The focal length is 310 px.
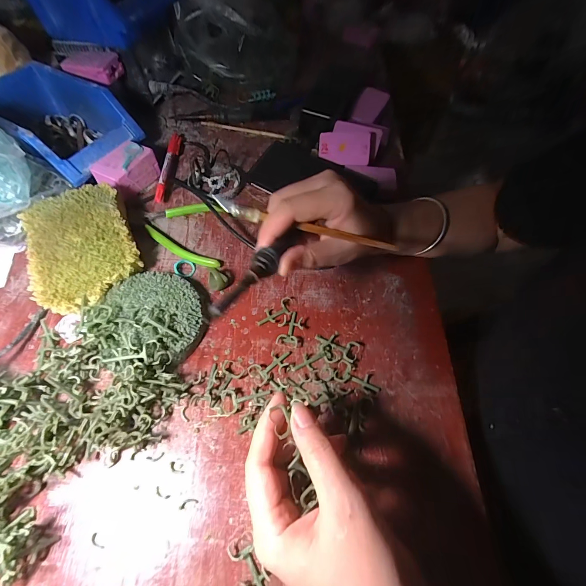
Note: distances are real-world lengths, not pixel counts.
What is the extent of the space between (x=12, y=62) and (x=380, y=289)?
58.7 centimetres

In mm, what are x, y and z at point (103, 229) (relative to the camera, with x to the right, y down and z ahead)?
(-195, -65, 323)

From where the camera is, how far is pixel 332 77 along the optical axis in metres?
0.692

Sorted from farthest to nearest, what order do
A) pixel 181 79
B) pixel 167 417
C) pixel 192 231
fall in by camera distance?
pixel 181 79
pixel 192 231
pixel 167 417

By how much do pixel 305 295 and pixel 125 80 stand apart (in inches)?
17.09

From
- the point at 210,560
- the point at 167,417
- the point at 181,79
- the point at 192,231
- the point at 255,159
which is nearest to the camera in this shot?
the point at 210,560

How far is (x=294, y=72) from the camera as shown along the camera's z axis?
63.6 centimetres

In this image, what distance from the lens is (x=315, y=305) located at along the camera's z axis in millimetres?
335

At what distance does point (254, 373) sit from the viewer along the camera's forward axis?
0.294m

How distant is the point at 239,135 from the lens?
0.488 meters

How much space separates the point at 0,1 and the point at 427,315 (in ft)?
2.456

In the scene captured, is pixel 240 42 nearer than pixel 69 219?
No

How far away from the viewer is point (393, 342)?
31.5 centimetres

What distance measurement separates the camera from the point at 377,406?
0.279m

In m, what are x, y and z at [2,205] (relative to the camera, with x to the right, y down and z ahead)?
(-0.294, -0.088, 0.318)

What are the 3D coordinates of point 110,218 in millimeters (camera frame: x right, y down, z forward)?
(-191, -78, 329)

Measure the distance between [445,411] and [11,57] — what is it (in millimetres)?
698

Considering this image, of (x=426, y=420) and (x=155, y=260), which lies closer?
(x=426, y=420)

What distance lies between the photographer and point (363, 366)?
0.300 meters

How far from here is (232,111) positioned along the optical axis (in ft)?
1.656

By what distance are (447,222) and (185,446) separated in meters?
0.336

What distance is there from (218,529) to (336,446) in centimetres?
11.3

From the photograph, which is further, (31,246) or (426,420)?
(31,246)
